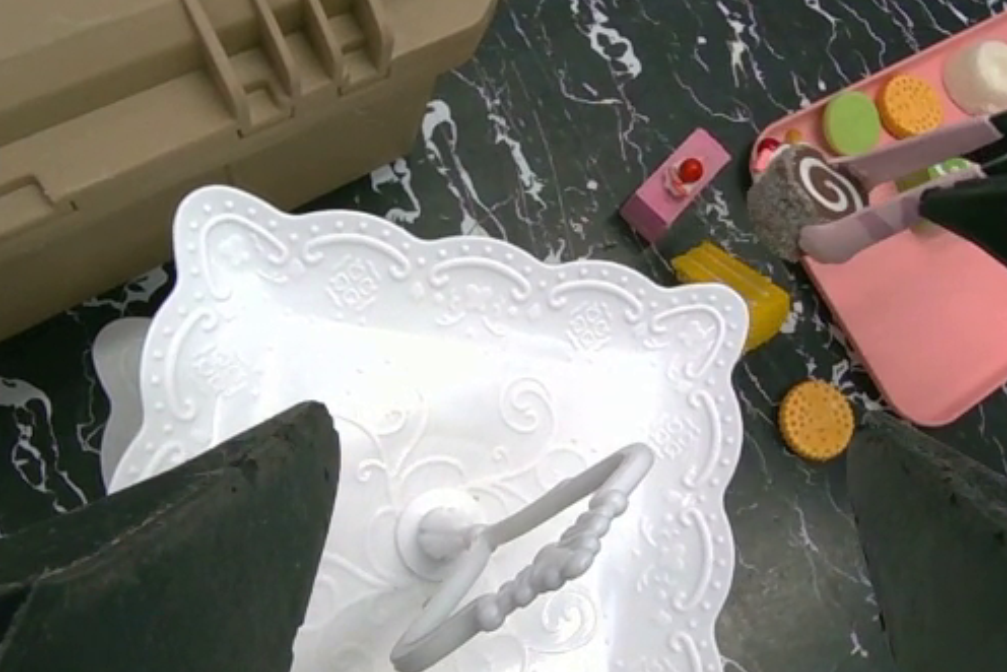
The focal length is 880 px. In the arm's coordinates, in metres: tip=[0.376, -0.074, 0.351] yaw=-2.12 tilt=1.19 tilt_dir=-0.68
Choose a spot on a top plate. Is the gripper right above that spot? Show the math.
Top plate: at (368, 370)
Going straight down, the gripper lands at: (502, 470)
Error right in the picture ≈ -0.035 m
Error up in the picture ≈ 0.022 m
Picture right, in the arm's axes = (cos(yaw), sin(yaw)) = (cos(-2.12), sin(-2.12)) = (-0.522, -0.853)
Picture up, in the arm's axes = (-sin(yaw), cos(yaw)) = (0.853, -0.522)
Move = error right × picture right + error up × picture up = -0.035 × (-0.522, -0.853) + 0.022 × (0.853, -0.522) = (0.037, 0.018) m
Goal = tip + move = (0.376, -0.074) + (0.037, 0.018) = (0.413, -0.056) m
Length of the move = √(0.037² + 0.018²) = 0.041 m
Lined up (within 0.02 m)? 0.041 ≥ 0.02, so no
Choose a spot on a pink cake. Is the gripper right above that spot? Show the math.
Pink cake: at (677, 185)
Going straight down, the gripper lands at: (502, 470)
Error right in the picture ≈ 0.137 m
Error up in the picture ≈ 0.190 m
Picture right, in the arm's axes = (cos(yaw), sin(yaw)) = (cos(-2.12), sin(-2.12)) = (-0.522, -0.853)
Picture up, in the arm's axes = (-sin(yaw), cos(yaw)) = (0.853, -0.522)
Move = error right × picture right + error up × picture up = 0.137 × (-0.522, -0.853) + 0.190 × (0.853, -0.522) = (0.091, -0.216) m
Goal = tip + move = (0.376, -0.074) + (0.091, -0.216) = (0.467, -0.290) m
Length of the move = √(0.091² + (-0.216)²) = 0.234 m
Lined up (within 0.02 m)? 0.234 ≥ 0.02, so no
